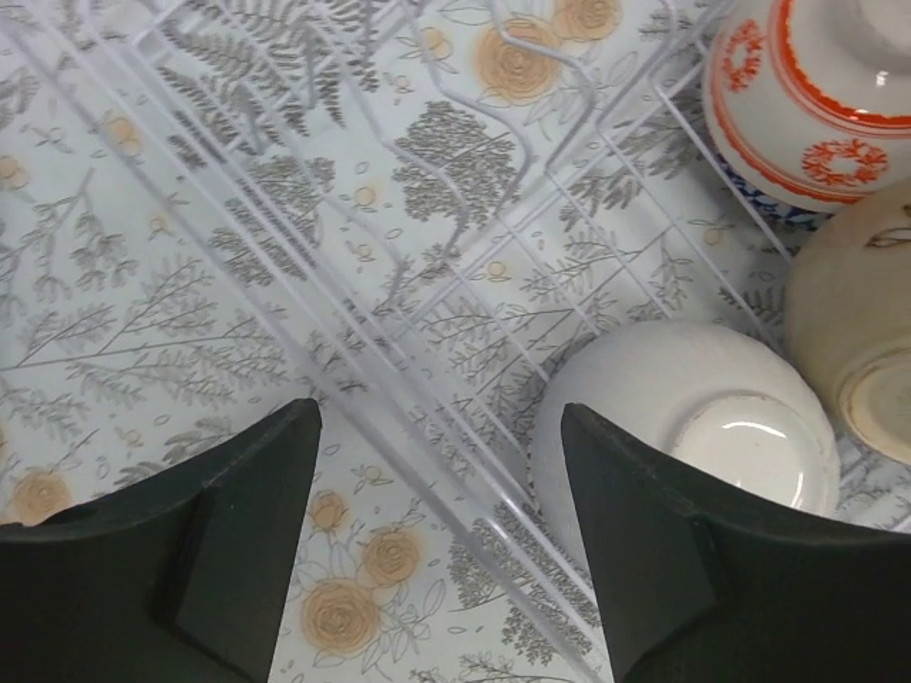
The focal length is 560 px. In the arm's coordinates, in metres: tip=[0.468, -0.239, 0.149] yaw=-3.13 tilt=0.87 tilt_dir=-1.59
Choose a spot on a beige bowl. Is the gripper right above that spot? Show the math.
Beige bowl: pixel (849, 283)
Where the gripper would land: (433, 380)
Error right in the image: about 0.146 m
Error up in the image: about 0.040 m
Image right, in the arm's axes = (cos(yaw), sin(yaw)) = (cos(-3.13), sin(-3.13)) = (-1.000, -0.012)
Image up, in the arm's axes = (-sin(yaw), cos(yaw)) = (0.012, -1.000)
Move = error right * image right + error up * image up = 0.146 * (-1.000, -0.012) + 0.040 * (0.012, -1.000) = (-0.146, -0.042) m
Target = tip + move = (0.468, -0.239) + (-0.146, -0.042) = (0.322, -0.281) m
Distance to move = sqrt((-0.146)^2 + (-0.042)^2) = 0.152 m
Lined up (within 0.02 m)? 0.152 >= 0.02, so no
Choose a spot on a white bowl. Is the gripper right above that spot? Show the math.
White bowl: pixel (701, 392)
Where the gripper would land: (433, 380)
Error right in the image: about 0.094 m
Error up in the image: about 0.002 m
Image right, in the arm's axes = (cos(yaw), sin(yaw)) = (cos(-3.13), sin(-3.13)) = (-1.000, -0.012)
Image up, in the arm's axes = (-sin(yaw), cos(yaw)) = (0.012, -1.000)
Move = error right * image right + error up * image up = 0.094 * (-1.000, -0.012) + 0.002 * (0.012, -1.000) = (-0.094, -0.003) m
Target = tip + move = (0.468, -0.239) + (-0.094, -0.003) = (0.374, -0.242) m
Distance to move = sqrt((-0.094)^2 + (-0.003)^2) = 0.094 m
Lined up (within 0.02 m)? 0.094 >= 0.02, so no
